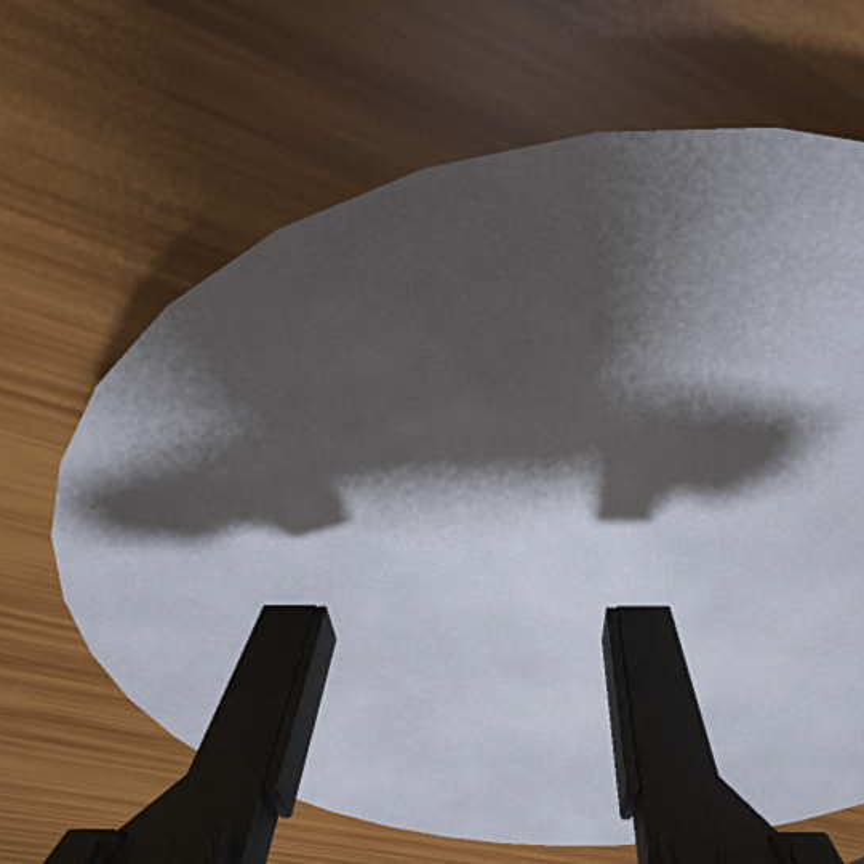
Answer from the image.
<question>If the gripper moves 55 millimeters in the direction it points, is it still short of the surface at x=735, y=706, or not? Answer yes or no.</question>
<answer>no</answer>
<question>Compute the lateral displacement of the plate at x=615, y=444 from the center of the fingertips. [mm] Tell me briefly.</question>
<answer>For the plate: 27 millimeters right.</answer>
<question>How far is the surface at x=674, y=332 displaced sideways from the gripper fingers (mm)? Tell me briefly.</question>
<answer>Best guess: 33 millimeters right.</answer>
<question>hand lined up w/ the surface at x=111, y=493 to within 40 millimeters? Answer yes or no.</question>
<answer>no</answer>
